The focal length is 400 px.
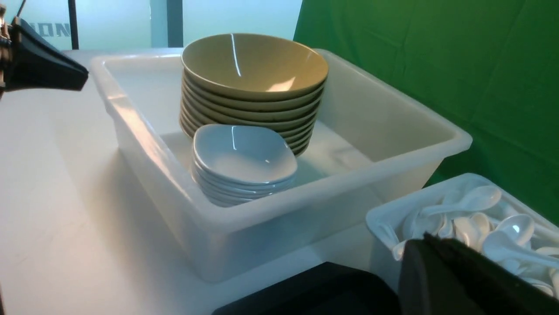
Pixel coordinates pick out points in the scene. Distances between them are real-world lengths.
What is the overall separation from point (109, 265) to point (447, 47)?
640 mm

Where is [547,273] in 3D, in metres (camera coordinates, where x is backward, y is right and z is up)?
(-0.519, 0.340, -0.142)

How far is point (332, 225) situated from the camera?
602mm

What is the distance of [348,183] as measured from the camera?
50.5cm

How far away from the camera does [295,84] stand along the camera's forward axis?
64.1 centimetres

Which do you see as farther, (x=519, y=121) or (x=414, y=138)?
(x=414, y=138)

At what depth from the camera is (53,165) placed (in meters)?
0.636

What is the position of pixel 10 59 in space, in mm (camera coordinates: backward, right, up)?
(-375, -262, 99)

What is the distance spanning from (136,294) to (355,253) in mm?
315

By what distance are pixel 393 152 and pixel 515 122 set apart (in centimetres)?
21.9

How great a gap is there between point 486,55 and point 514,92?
7.7cm

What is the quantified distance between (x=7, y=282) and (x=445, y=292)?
0.523 m

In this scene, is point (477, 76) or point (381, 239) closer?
point (381, 239)

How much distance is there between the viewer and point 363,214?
25.28 inches

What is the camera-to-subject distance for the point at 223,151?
0.514 metres

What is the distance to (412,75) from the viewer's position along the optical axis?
2.538 ft

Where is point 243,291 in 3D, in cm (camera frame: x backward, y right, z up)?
(-51.1, -5.8, -16.3)

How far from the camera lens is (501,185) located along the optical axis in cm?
67.0

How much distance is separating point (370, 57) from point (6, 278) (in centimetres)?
73.7

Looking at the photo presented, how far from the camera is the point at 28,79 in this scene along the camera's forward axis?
39.3 centimetres

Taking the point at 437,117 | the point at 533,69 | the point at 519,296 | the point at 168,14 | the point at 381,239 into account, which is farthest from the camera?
the point at 168,14

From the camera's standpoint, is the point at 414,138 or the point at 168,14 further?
the point at 168,14

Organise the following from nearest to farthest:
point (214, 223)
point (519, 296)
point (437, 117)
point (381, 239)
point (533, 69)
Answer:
point (519, 296), point (214, 223), point (381, 239), point (533, 69), point (437, 117)
